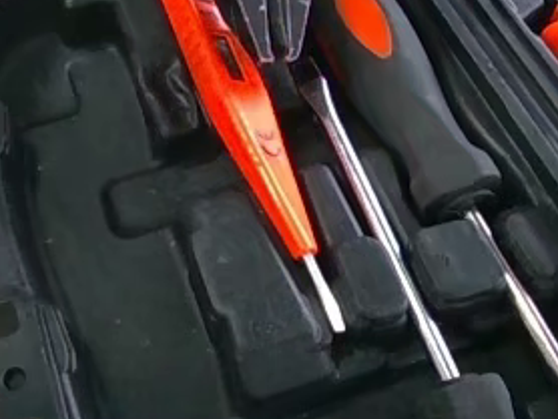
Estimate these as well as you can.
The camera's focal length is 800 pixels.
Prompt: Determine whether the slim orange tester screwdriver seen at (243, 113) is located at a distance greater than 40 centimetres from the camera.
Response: No.

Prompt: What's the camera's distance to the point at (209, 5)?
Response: It's about 21 centimetres away.

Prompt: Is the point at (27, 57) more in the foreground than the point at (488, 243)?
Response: No.

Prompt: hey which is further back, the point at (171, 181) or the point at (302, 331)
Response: That would be the point at (171, 181).

